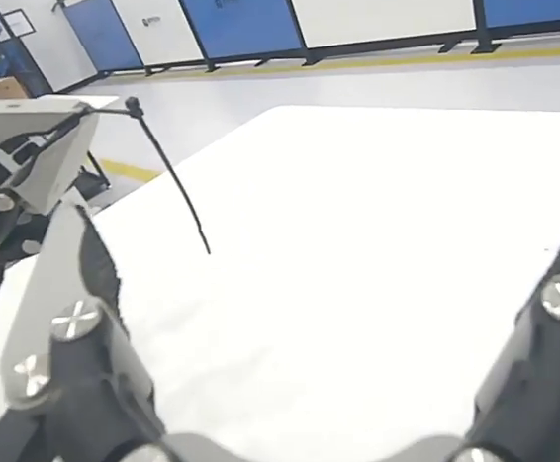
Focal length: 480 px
Query: Check whether pixel (x=258, y=203) lies at a greater depth than pixel (x=499, y=166). (yes/no)
Result: yes
Query: Assess if pixel (x=173, y=274) is at a larger distance from the camera than pixel (x=47, y=69). (yes/no)
Result: no
Query: Please report the distance between the lens and pixel (x=359, y=124). Roughly is fine. Say it as you would aloud.
Result: sixty centimetres
Query: How much deeper does pixel (x=418, y=177) sit in the image than pixel (x=345, y=292)? Roughly is fine. Say it as you would aloud.
Result: nine centimetres
Query: If you stretched a string from pixel (x=418, y=177) straight to pixel (x=499, y=166), how long would it be? Roughly is fine. Say it as you would aloud.
Result: eight centimetres
